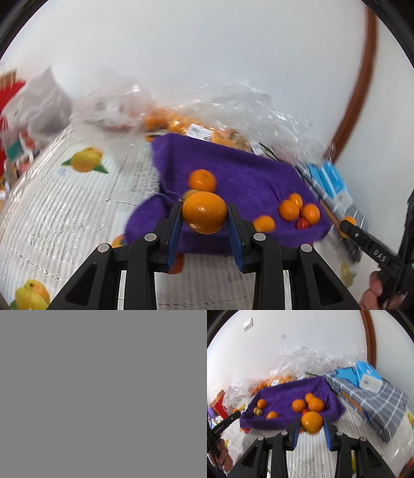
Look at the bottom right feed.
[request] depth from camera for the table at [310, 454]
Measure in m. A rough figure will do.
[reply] Approximately 0.14 meters.
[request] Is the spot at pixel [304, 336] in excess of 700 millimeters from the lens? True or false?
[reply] False.
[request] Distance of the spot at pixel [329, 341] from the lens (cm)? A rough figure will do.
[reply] Approximately 39 centimeters.
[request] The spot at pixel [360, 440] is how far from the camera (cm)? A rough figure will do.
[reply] Approximately 6 centimeters.
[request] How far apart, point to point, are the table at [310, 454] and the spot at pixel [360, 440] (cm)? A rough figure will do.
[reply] Approximately 12 centimeters.
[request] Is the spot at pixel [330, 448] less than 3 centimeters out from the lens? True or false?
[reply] False.
